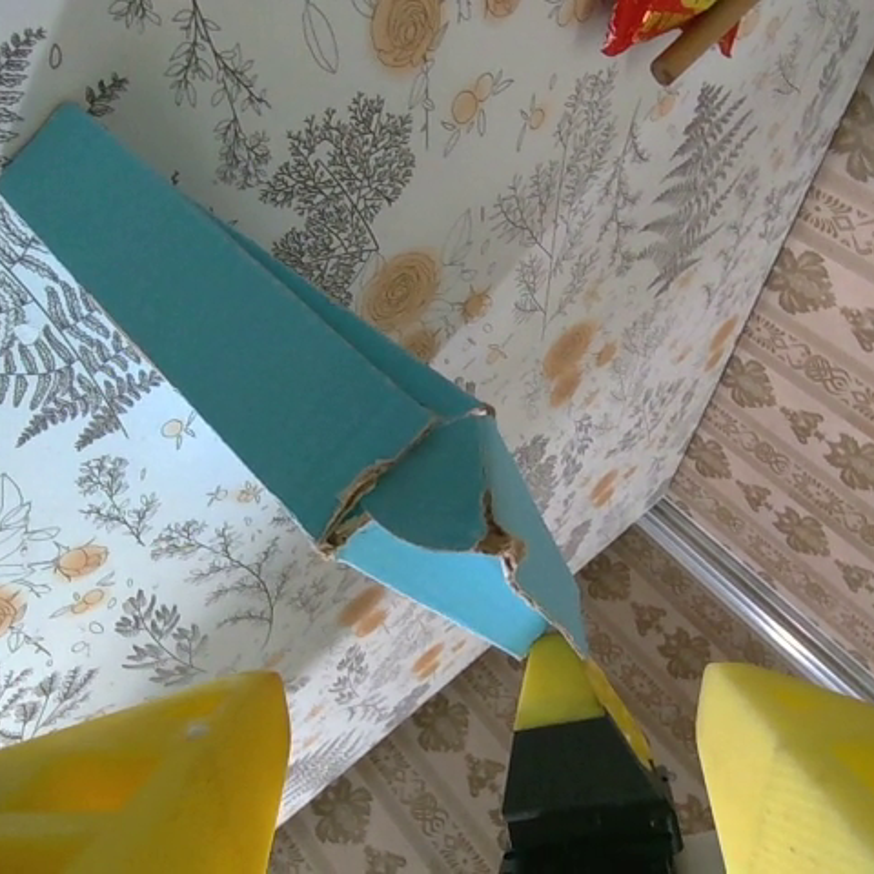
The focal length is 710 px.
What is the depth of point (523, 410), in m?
0.460
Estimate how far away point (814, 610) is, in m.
0.861
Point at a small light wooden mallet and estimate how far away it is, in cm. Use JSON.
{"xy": [709, 28], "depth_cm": 28.3}
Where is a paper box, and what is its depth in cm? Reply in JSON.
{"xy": [388, 463], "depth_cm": 12.0}
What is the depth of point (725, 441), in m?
0.819
